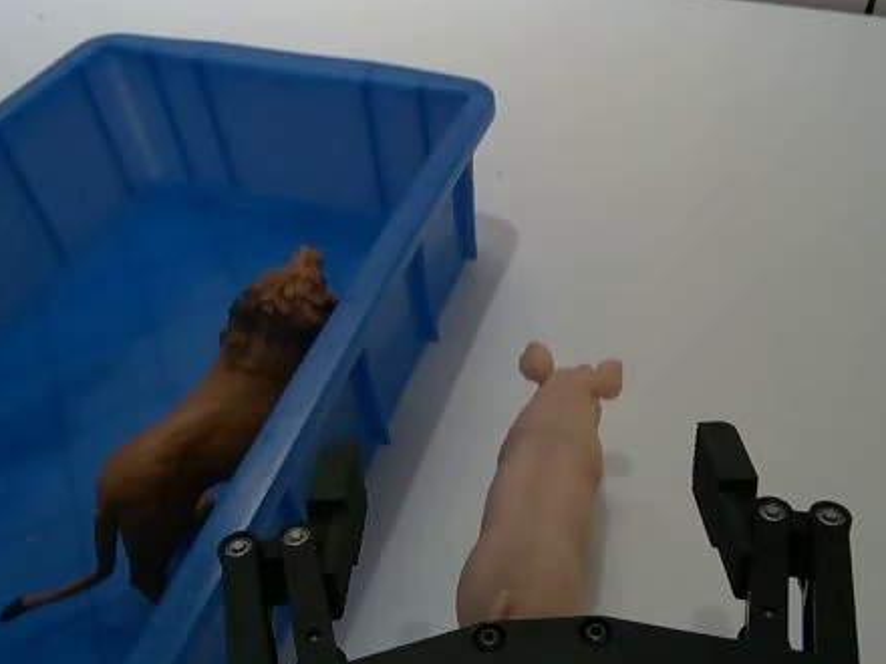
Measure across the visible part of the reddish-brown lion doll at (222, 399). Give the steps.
Physical size ≈ 10.6 cm
Edges: (95, 584), (321, 256)
Apparent size = sqrt((321 - 95)^2 + (584 - 256)^2) = 398 px
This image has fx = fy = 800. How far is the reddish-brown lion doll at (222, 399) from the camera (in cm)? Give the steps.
Distance from the camera = focal length * physical size / apparent size = 800 * 10.6 / 398 = 21.3 cm
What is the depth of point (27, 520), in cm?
24.5
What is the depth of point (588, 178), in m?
0.373
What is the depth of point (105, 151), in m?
0.338
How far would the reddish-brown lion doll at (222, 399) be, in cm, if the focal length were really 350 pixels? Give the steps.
Distance from the camera = focal length * physical size / apparent size = 350 * 10.6 / 398 = 9.3 cm
